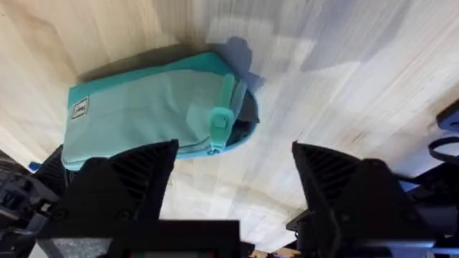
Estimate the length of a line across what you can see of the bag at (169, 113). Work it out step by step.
Physical span ≈ 19.9 cm
Edge pixels: (64, 139), (251, 93)
Span in the image = √((251 − 64)² + (139 − 93)²) = 193 px
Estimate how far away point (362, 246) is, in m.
0.103
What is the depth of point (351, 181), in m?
0.129
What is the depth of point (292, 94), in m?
0.267
